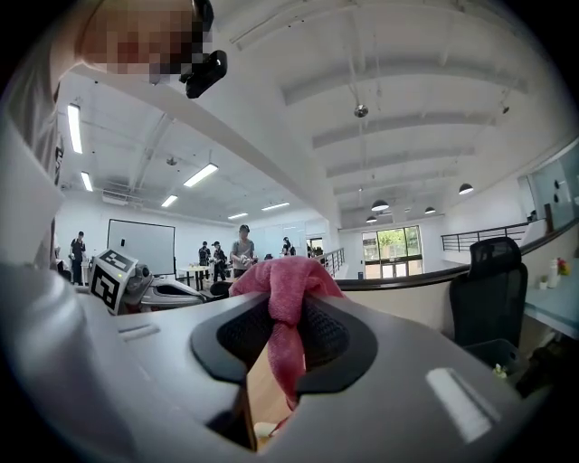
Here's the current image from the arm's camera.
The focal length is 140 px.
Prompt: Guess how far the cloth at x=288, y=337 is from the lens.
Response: The depth is 0.08 m.

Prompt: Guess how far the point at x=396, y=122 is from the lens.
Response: The depth is 2.18 m.

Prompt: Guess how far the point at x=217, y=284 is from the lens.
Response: The depth is 0.86 m.

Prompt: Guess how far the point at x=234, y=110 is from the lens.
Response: The depth is 0.95 m.

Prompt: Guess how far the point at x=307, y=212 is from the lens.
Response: The depth is 5.72 m.

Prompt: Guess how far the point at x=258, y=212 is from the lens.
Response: The depth is 6.31 m.

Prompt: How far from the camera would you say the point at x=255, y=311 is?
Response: Estimated at 0.08 m.

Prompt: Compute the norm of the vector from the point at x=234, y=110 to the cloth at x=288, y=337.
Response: Roughly 1.48 m.

